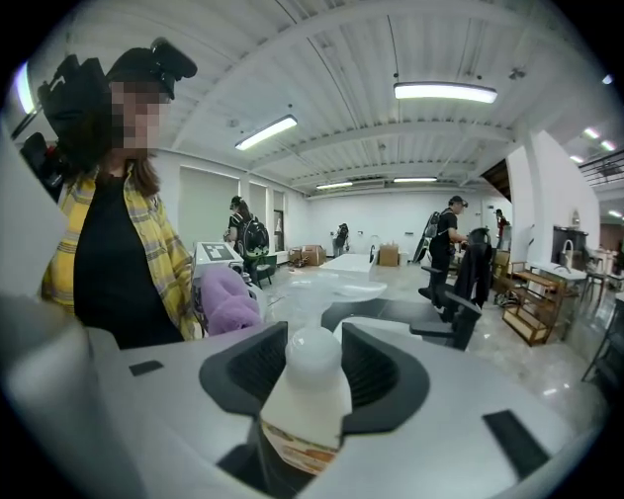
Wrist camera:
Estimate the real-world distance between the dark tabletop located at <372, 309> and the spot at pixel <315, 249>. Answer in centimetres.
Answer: Around 416.1cm.
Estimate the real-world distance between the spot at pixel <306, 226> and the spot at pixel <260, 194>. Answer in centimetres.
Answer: Around 227.0cm.
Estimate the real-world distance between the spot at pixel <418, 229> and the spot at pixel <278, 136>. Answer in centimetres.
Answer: Around 479.4cm.
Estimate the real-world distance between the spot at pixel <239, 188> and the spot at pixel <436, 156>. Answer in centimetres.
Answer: Around 505.4cm.
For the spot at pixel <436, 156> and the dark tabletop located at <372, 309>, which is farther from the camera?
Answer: The spot at pixel <436, 156>.
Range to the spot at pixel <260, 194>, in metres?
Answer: Close to 4.283m.
